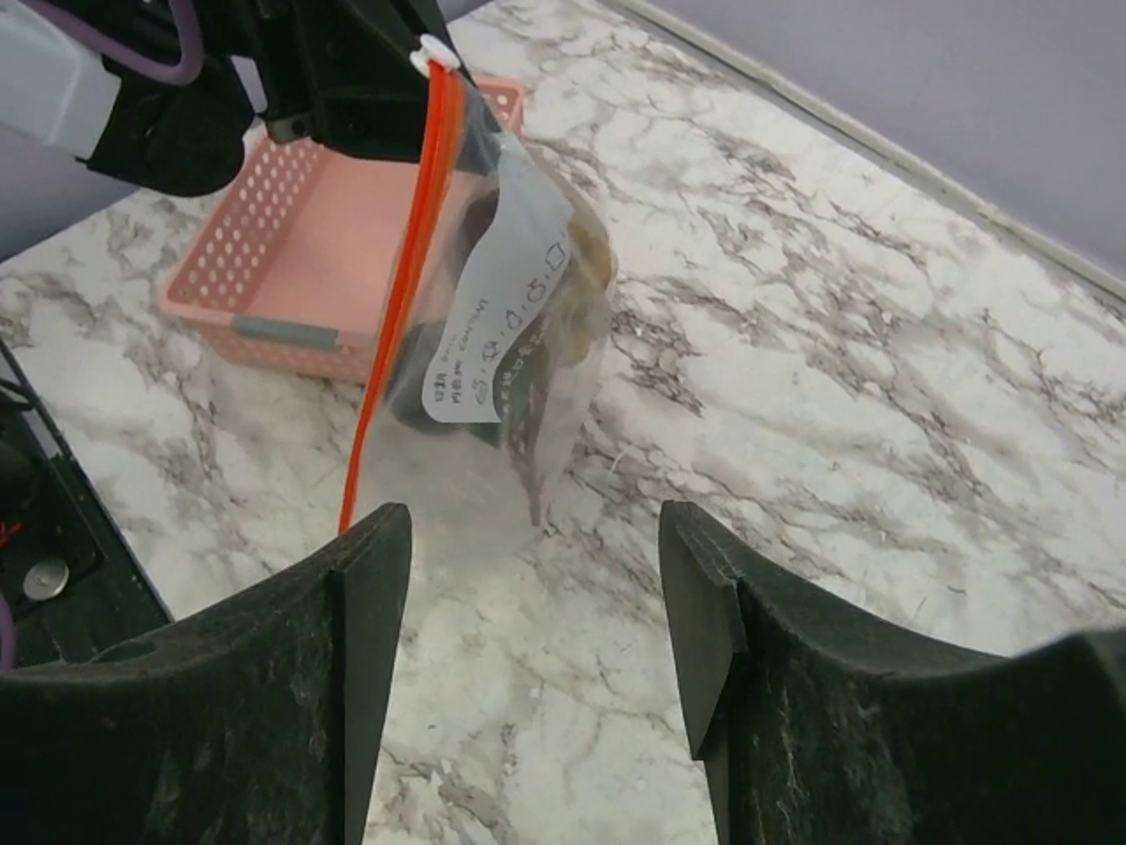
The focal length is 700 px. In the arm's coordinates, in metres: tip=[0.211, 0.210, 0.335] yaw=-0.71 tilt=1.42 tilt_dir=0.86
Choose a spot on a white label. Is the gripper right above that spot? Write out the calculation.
White label: at (518, 263)
Where the gripper would land: (569, 722)
Offset right in the image ≈ -0.010 m
Offset up in the image ≈ 0.123 m
Image right, in the arm's axes = (cos(yaw), sin(yaw)) = (cos(-0.71), sin(-0.71)) = (0.758, -0.652)
Image up, in the arm's axes = (-sin(yaw), cos(yaw)) = (0.652, 0.758)
Move = offset right × image right + offset up × image up = -0.010 × (0.758, -0.652) + 0.123 × (0.652, 0.758) = (0.073, 0.100) m
Target = tip + move = (0.211, 0.210) + (0.073, 0.100) = (0.284, 0.310) m
Length of the move = √(0.073² + 0.100²) = 0.124 m
Lined up (within 0.02 m)? 0.124 ≥ 0.02, so no
